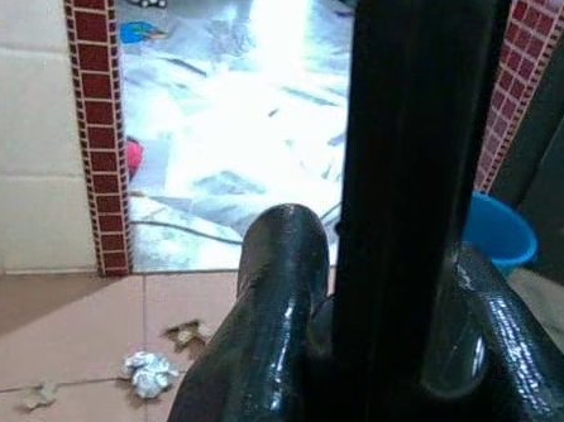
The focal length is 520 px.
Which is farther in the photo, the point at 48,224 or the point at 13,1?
the point at 48,224

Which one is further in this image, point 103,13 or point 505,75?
point 505,75

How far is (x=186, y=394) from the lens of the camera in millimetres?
61

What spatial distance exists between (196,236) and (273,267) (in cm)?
121.2

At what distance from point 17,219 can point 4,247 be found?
0.072 meters

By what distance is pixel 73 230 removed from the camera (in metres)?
1.067

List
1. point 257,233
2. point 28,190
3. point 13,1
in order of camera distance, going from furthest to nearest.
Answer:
point 28,190
point 13,1
point 257,233

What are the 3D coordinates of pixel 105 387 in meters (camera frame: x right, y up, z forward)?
(-0.308, -0.310, 0.919)

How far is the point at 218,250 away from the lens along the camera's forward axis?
4.063ft

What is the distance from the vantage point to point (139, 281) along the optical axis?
113.1 cm

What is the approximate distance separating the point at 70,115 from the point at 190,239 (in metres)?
0.420

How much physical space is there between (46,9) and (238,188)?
703 mm

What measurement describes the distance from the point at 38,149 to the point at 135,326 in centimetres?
37.0

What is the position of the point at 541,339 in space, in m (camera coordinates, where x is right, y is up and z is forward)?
(0.033, -0.016, 0.061)

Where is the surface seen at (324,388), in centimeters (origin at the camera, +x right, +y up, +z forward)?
(0.5, -2.1, 6.0)

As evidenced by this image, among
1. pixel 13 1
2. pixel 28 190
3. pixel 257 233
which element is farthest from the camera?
pixel 28 190

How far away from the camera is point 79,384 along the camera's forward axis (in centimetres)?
91.8

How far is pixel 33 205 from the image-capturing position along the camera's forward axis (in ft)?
3.345

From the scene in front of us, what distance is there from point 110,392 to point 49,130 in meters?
0.469

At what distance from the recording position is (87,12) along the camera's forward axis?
83.9cm

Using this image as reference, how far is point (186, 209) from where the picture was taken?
135.4cm

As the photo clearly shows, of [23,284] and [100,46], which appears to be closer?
[100,46]

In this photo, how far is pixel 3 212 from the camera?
3.337 ft
